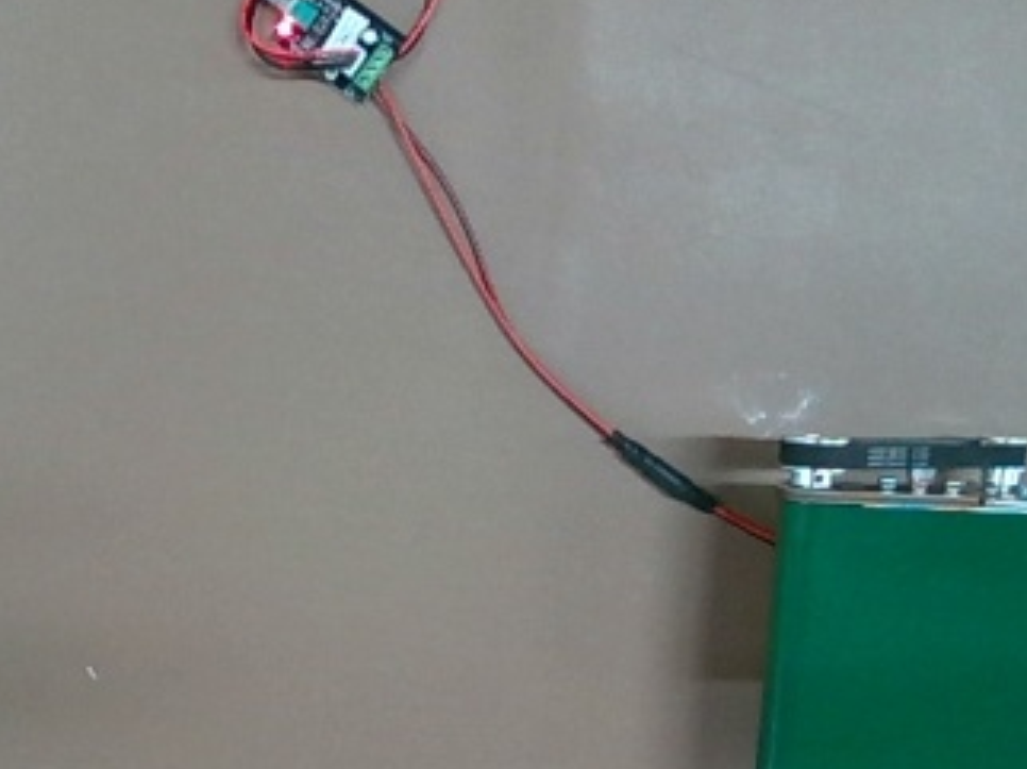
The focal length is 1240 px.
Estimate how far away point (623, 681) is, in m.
0.592
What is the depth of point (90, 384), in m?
0.560
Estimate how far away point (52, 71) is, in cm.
54.0
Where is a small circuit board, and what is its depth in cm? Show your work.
Position in the image: (320, 23)
Endpoints: (292, 4), (384, 71)
Span in pixels = √((384 - 292)² + (71 - 4)²) = 114 px
Actual span ≈ 4.9 cm
Distance from the camera = focal length · actual span / span in pixels = 1240 · 4.9 / 114 = 53.3 cm
